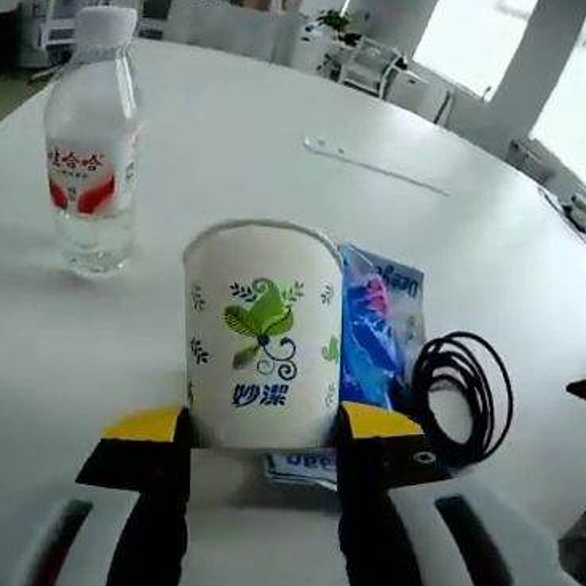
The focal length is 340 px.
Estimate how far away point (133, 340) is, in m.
0.199
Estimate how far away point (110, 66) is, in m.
0.135
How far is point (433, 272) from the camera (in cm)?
35.4
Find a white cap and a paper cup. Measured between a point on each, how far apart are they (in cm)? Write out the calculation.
White cap: pixel (106, 24), depth ≈ 11.6 cm
Paper cup: pixel (262, 278), depth ≈ 10.0 cm
Gap across the image ≈ 13.7 cm
Depth gap = 11.6 − 10.0 = 1.6 cm
Total distance = √(gap across the image² + depth gap²) = √(13.7² + 1.6²) = 13.8 cm
